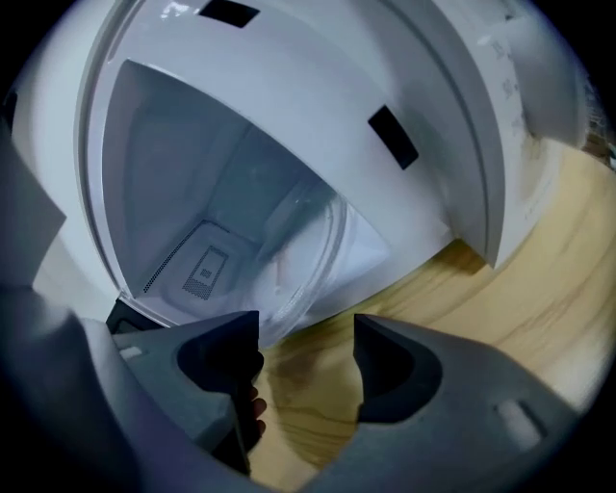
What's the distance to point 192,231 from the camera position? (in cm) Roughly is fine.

29 centimeters.

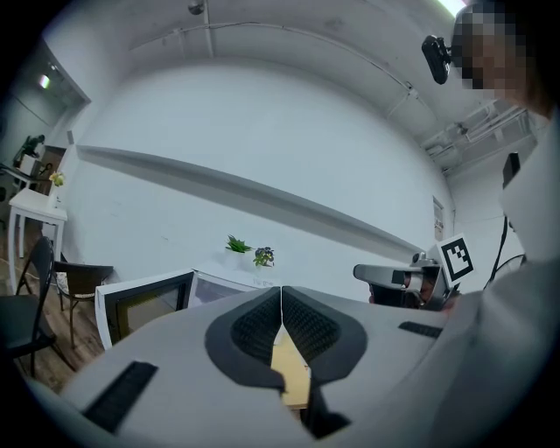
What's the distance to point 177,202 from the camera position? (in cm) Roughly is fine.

76 centimeters.

